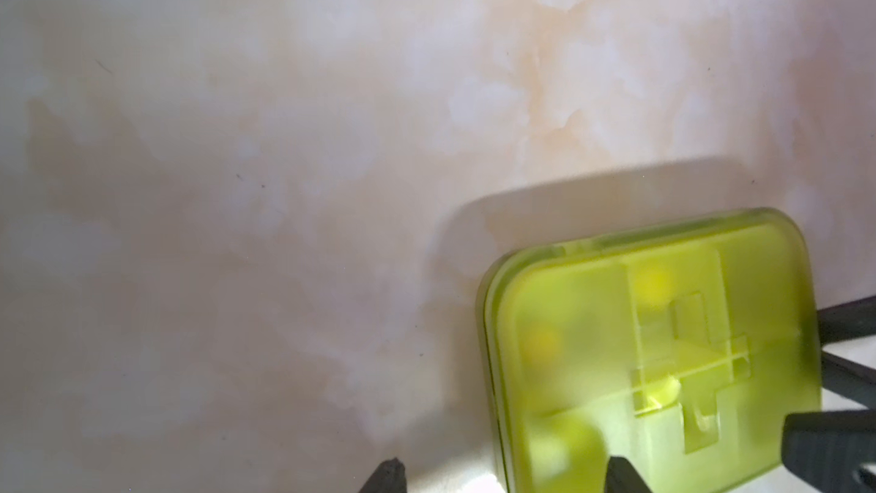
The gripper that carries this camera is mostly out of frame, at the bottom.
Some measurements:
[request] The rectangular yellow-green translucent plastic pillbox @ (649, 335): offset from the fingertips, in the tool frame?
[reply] 4.0 centimetres to the right / 2.3 centimetres up / 2.5 centimetres forward
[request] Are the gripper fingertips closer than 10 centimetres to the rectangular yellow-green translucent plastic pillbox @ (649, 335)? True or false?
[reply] true
